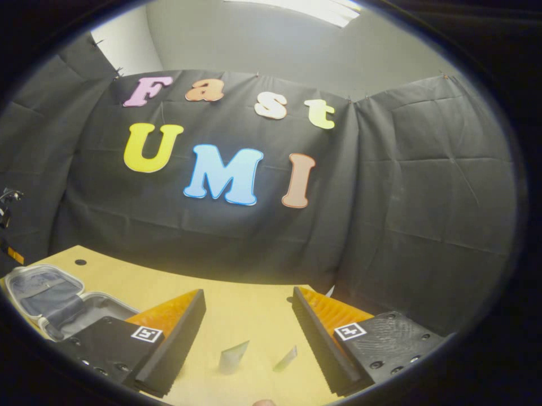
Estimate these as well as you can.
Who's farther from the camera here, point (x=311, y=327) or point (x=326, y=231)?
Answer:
point (x=326, y=231)
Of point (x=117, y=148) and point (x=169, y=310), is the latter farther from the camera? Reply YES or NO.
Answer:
NO
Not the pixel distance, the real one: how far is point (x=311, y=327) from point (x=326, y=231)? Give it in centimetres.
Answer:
86.8
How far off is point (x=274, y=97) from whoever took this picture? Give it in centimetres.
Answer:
92.5
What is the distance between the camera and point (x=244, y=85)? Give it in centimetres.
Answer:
88.8
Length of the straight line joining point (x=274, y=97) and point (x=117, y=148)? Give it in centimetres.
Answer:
97.2
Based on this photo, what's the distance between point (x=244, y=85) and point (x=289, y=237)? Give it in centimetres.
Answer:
104.4
